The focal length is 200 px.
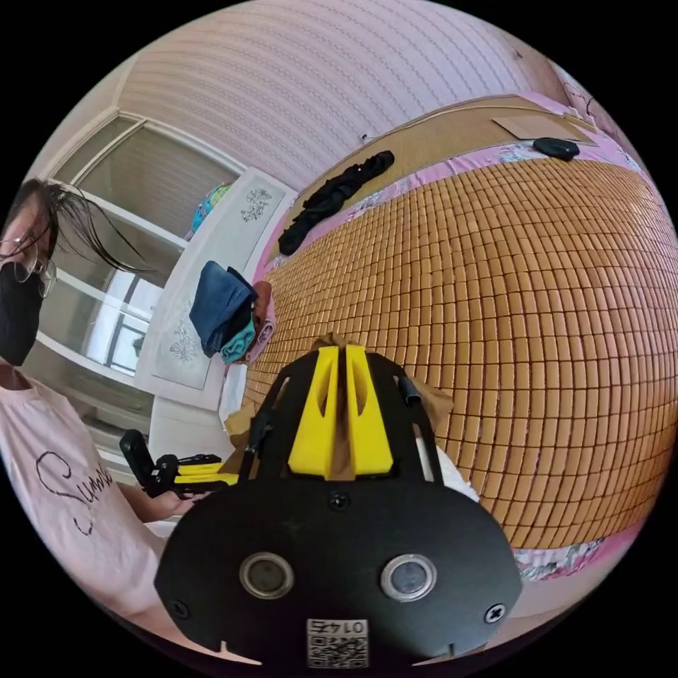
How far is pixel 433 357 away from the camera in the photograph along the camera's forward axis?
321 millimetres

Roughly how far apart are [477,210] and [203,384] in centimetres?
143.8

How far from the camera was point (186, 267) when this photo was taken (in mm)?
982

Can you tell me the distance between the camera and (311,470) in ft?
0.186

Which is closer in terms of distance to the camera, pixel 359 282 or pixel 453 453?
pixel 453 453

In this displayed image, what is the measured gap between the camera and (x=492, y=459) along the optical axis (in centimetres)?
20.1

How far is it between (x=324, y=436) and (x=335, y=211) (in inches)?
38.66

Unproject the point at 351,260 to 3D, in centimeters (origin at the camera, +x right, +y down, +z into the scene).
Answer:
(4.2, -26.1, 58.6)

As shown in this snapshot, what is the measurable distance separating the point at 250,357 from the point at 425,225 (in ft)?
2.667

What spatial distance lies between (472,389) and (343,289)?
0.423 metres

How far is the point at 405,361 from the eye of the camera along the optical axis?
0.355 metres

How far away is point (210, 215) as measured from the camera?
107.1 centimetres

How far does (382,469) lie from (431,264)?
435 mm

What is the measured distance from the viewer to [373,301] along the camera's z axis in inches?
18.40

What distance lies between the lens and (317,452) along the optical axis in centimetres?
6.2

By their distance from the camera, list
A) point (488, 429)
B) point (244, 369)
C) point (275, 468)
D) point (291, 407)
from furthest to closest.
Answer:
point (244, 369) > point (488, 429) > point (291, 407) > point (275, 468)

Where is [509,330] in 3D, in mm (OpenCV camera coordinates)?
(271, -23, 243)

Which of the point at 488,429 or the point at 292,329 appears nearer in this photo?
the point at 488,429

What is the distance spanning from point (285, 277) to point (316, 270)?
0.836ft

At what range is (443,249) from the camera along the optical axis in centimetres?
37.2

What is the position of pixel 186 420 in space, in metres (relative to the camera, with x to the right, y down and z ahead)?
(-1.023, 0.508, 1.045)

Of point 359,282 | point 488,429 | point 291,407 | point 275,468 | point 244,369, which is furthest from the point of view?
point 244,369

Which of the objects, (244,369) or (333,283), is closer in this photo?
(333,283)
